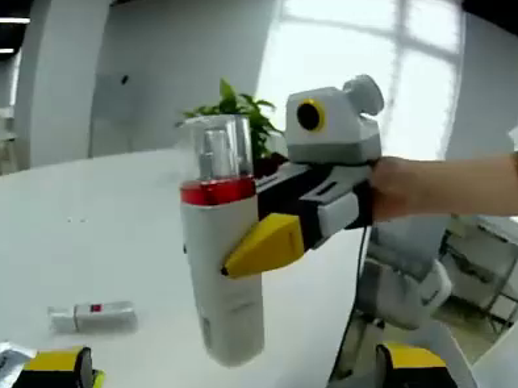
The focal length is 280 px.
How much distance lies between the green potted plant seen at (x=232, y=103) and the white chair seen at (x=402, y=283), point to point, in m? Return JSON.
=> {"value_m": 1.187}
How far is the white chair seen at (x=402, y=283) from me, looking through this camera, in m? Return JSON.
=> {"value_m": 1.208}
